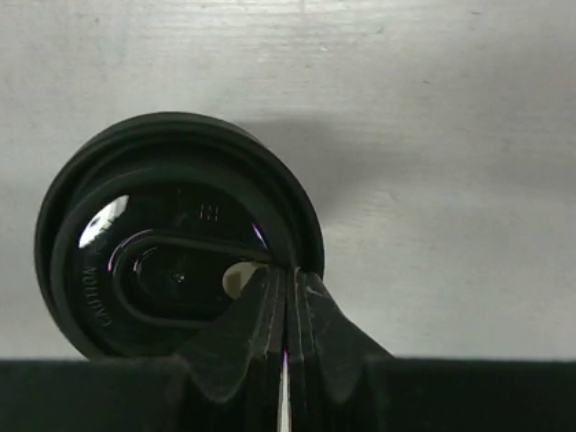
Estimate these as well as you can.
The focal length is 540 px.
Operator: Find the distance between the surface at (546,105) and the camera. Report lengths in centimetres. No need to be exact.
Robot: 22 cm
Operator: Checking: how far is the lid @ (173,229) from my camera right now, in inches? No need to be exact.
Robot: 6 in
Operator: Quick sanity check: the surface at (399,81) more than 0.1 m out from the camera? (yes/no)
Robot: Yes
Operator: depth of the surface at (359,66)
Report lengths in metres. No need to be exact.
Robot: 0.23 m
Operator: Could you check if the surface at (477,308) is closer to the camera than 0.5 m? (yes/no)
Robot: Yes
